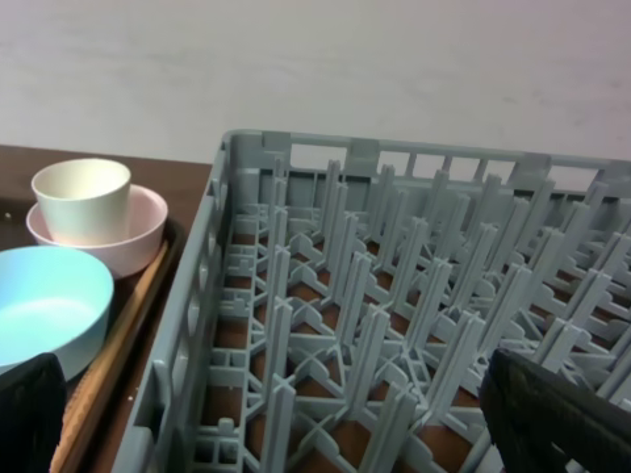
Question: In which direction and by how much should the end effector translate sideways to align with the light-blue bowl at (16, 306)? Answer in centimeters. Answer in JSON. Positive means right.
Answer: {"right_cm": -19.0}

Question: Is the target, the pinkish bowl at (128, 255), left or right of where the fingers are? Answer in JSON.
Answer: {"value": "left"}

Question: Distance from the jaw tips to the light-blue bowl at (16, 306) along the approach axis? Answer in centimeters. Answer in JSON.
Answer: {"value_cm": 19.5}

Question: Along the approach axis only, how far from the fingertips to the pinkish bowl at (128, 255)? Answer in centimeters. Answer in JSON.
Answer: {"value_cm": 24.1}

